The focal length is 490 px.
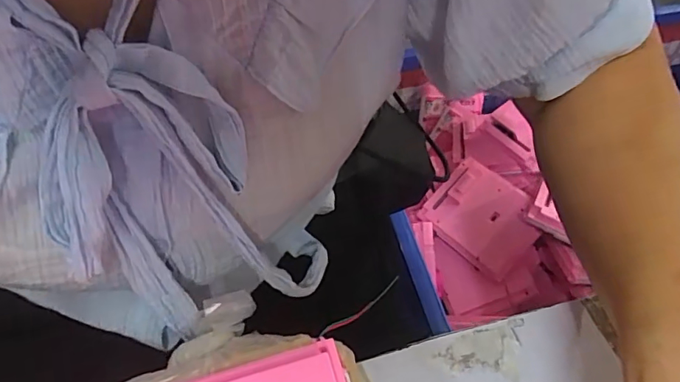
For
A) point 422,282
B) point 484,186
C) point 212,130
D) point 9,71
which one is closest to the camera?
point 9,71

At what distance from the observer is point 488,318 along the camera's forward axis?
70.4cm

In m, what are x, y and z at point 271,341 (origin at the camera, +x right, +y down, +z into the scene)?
(-0.038, 0.082, 0.269)

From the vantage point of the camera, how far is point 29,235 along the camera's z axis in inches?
8.94

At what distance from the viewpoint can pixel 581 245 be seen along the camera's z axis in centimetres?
27.3

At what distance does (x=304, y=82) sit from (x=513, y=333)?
0.641 ft

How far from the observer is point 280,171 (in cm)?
26.8

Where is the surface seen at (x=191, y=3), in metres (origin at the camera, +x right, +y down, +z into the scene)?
(-0.060, -0.075, 0.197)

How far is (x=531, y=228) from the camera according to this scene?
2.355 ft

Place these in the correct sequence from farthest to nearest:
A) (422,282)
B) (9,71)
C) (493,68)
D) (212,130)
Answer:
(422,282) > (493,68) > (212,130) > (9,71)

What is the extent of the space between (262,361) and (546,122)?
0.741 ft

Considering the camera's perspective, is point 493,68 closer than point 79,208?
No

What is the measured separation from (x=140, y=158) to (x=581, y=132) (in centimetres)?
23.9

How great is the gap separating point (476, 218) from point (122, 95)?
63.0 centimetres

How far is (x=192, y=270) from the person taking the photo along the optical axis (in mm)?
291

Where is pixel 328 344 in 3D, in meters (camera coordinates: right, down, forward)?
(-0.006, 0.078, 0.250)

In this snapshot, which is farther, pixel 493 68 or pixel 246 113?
pixel 493 68

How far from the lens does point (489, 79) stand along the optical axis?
282mm

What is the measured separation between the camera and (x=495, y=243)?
731 millimetres

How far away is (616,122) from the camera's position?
27.3cm

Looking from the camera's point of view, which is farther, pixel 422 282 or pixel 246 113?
pixel 422 282

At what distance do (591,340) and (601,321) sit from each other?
0.01 meters
